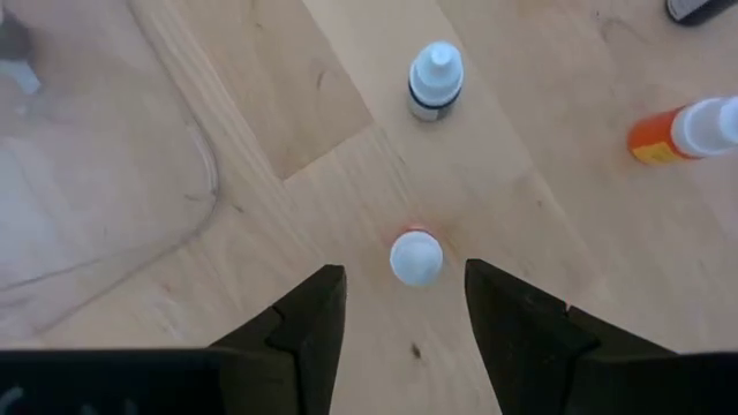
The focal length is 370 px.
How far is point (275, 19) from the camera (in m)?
0.16
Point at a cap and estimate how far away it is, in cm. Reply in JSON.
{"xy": [416, 254], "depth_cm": 11.1}
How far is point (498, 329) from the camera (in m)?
0.08
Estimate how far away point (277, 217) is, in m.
0.16
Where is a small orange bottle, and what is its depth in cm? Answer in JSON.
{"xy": [690, 133], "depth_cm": 11.5}
